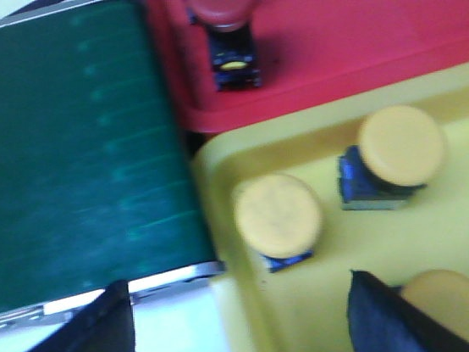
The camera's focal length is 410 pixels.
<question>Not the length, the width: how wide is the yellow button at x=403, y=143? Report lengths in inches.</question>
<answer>1.5 in.</answer>
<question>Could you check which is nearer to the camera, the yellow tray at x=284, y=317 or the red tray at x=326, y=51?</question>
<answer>The yellow tray.</answer>
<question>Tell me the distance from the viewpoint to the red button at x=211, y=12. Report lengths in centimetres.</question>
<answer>21.9 cm.</answer>
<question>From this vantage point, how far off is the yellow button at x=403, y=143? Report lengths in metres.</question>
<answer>0.190 m.</answer>
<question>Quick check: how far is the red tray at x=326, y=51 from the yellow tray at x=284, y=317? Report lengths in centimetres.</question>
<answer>18.3 cm.</answer>
